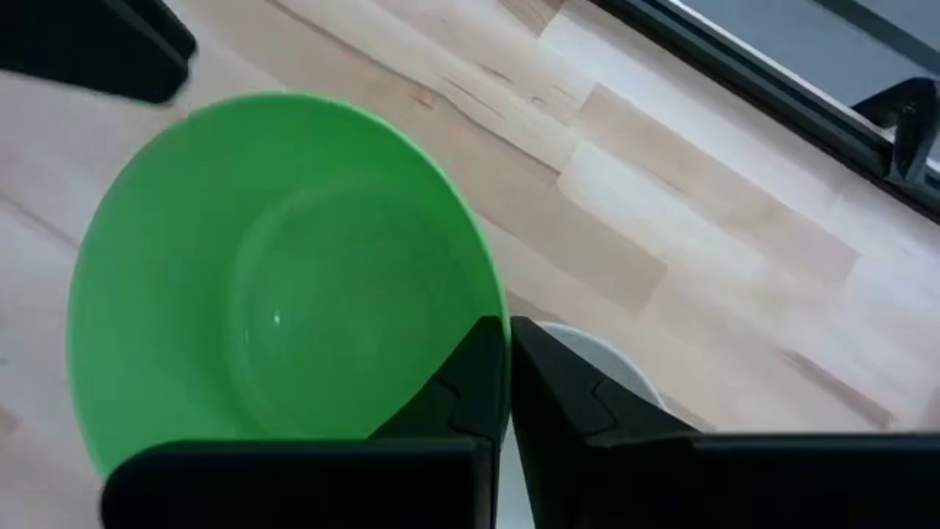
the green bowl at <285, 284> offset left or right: left: 6.9cm
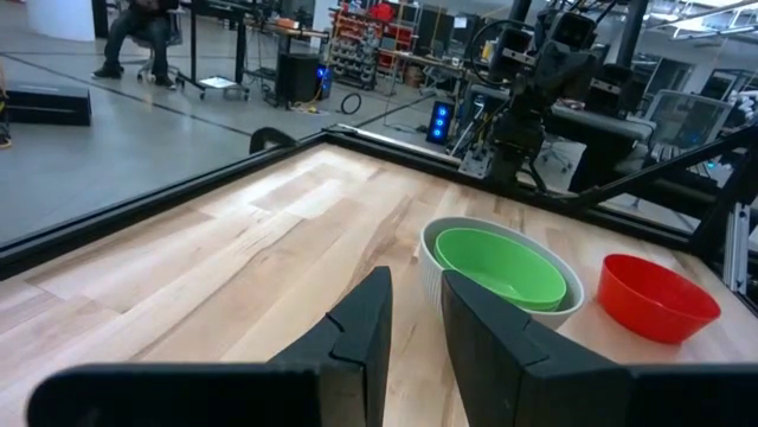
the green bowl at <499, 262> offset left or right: right: 11.7cm
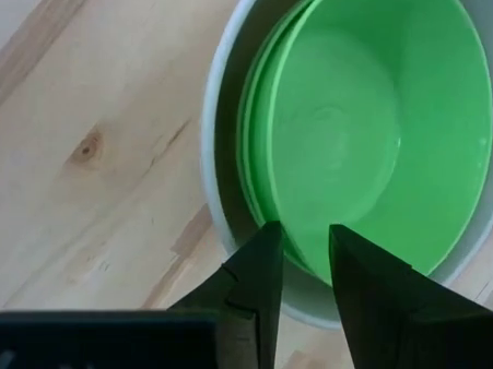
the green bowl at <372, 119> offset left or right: right: 3.7cm
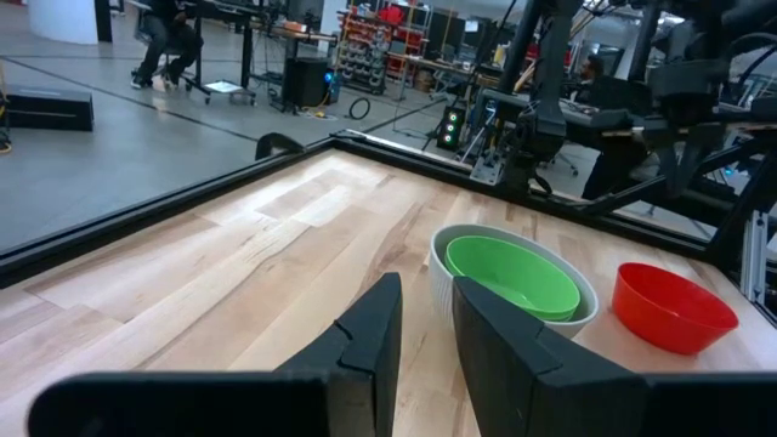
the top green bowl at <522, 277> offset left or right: right: 12.4cm
